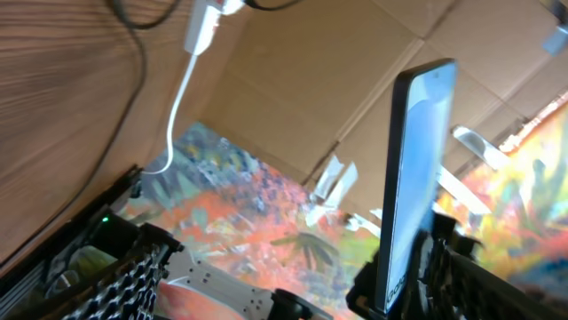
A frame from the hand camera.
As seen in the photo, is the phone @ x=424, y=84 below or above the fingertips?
The phone @ x=424, y=84 appears above the fingertips in the photo.
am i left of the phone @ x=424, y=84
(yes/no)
yes
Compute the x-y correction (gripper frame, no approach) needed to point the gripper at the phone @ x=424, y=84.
The gripper should go 7.4 cm to the right and 4.1 cm up.
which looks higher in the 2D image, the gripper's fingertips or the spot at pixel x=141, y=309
In the 2D image, the gripper's fingertips appear higher than the spot at pixel x=141, y=309.
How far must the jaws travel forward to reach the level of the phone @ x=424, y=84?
About 8.3 cm, forward only.
